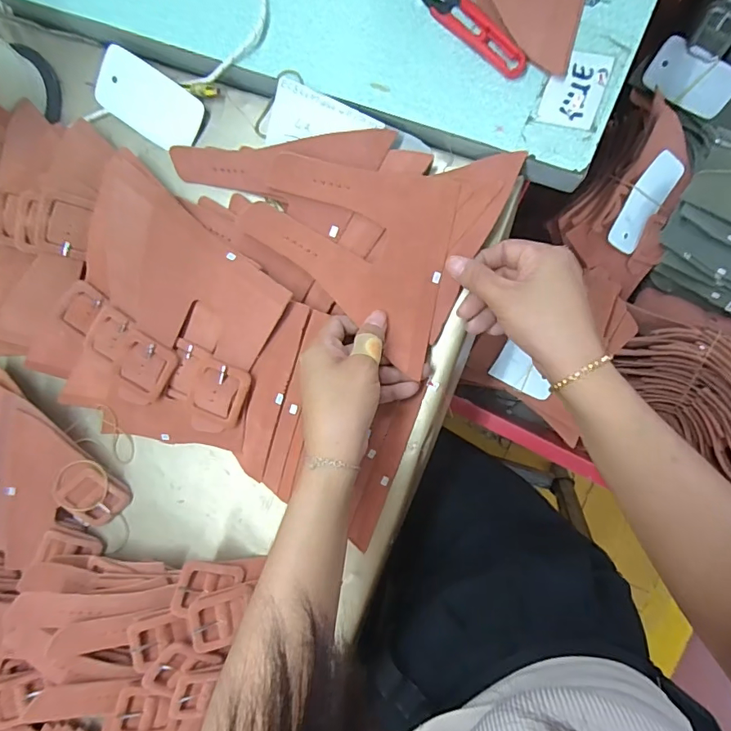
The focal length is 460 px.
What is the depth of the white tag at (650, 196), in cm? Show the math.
Endpoints: (674, 155), (614, 248)
True size ≈ 12.1 cm
Size in the image = √((674 − 614)² + (248 − 155)²) = 111 px
Distance from the camera = focal length × true size ÷ size in the image = 460 × 12.1 ÷ 111 = 50.1 cm
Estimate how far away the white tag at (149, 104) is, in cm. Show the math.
Endpoints: (99, 70), (199, 133)
True size ≈ 10.5 cm
Size in the image = √((199 − 99)² + (133 − 70)²) = 118 px
Distance from the camera = focal length × true size ÷ size in the image = 460 × 10.5 ÷ 118 = 40.9 cm
